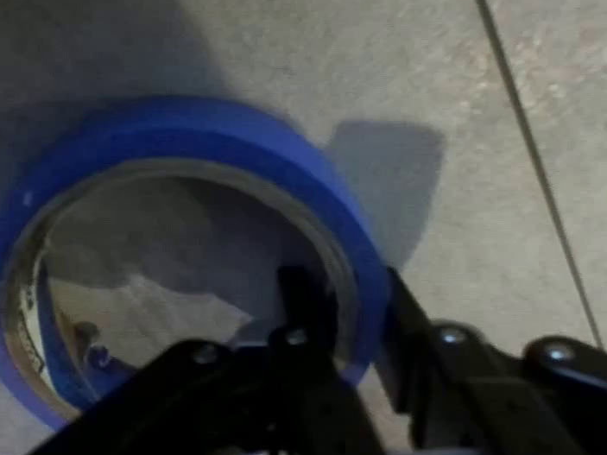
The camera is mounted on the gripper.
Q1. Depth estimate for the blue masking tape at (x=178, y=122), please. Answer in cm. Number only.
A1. 12.6

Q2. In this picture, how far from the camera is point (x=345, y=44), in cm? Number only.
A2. 14.5

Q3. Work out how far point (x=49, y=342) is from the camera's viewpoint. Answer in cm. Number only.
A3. 15.9

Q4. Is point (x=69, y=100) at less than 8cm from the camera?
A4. Nope

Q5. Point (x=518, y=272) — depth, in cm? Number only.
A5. 17.9

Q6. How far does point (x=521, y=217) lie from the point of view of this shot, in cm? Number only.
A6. 17.1

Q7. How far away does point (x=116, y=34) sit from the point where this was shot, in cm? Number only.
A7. 13.8

